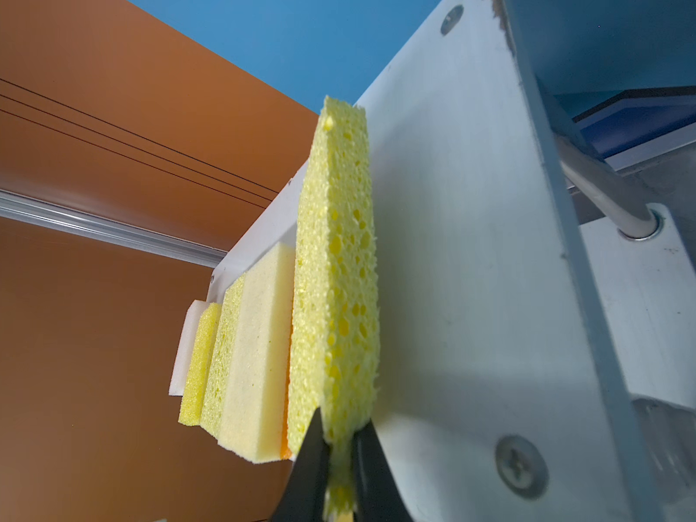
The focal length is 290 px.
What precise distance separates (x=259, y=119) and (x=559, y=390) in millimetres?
408

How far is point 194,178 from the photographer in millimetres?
512

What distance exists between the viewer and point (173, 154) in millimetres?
455

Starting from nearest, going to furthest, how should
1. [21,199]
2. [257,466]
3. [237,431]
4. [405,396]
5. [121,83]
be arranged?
[405,396]
[237,431]
[121,83]
[21,199]
[257,466]

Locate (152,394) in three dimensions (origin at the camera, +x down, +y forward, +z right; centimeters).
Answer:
(30.3, 70.7, -47.6)

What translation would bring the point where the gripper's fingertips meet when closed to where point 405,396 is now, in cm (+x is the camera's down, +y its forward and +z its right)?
(-0.4, 0.8, 2.3)

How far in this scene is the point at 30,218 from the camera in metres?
0.63

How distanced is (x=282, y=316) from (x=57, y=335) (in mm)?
762

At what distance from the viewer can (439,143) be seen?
0.12 meters

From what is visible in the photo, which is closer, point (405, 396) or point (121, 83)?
point (405, 396)

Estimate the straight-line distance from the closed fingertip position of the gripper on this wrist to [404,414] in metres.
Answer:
0.02

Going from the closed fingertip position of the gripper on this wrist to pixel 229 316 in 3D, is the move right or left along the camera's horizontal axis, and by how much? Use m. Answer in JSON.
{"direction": "left", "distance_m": 0.109}

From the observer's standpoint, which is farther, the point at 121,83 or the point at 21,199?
the point at 21,199

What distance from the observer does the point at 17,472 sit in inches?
22.04

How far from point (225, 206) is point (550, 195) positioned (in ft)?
2.02

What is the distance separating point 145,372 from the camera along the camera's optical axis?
0.71 metres

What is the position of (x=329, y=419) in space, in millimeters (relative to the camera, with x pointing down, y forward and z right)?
(38, 77, -5)

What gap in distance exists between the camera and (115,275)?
0.71 m

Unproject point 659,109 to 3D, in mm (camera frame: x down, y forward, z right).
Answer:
(-154, 322, 336)

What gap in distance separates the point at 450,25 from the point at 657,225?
0.28 meters

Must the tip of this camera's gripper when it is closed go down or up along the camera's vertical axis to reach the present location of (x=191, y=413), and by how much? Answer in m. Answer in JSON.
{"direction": "down", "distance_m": 0.096}

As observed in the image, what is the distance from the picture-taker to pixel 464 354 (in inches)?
3.51

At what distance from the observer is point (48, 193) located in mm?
601

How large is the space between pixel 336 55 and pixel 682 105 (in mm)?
367

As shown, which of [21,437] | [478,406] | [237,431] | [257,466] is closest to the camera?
[478,406]

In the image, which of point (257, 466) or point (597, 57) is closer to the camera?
point (597, 57)

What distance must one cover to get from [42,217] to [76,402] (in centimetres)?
39.3
